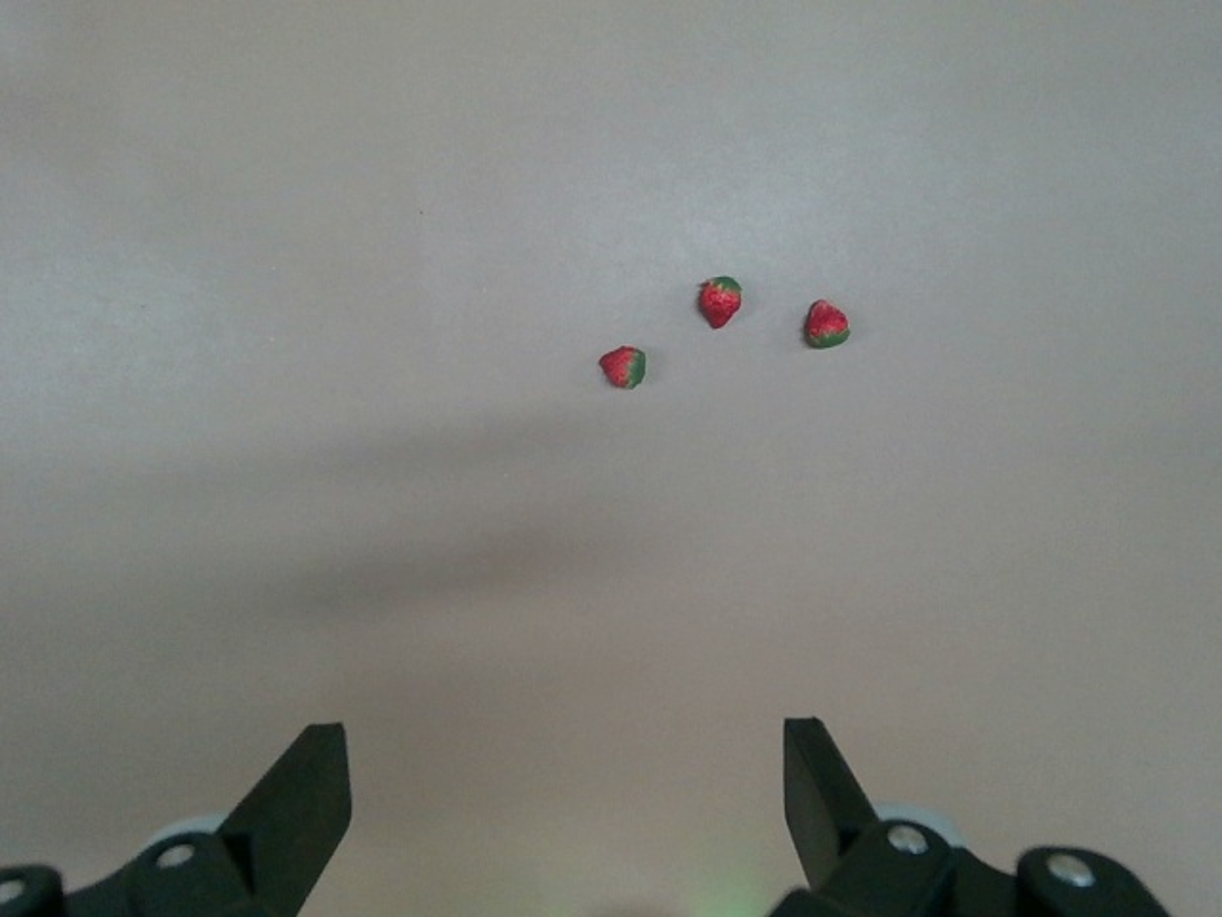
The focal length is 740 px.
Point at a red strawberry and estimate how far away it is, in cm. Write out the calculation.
Pixel: (718, 295)
Edge pixels: (719, 277), (719, 327)
Size in pixels = 327 - 277 = 50 px
True size ≈ 3.9 cm
Depth = focal length * true size / size in pixels = 740 * 3.9 / 50 = 57.7 cm
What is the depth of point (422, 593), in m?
0.64
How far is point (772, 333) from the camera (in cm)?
60.0
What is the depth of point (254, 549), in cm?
63.6
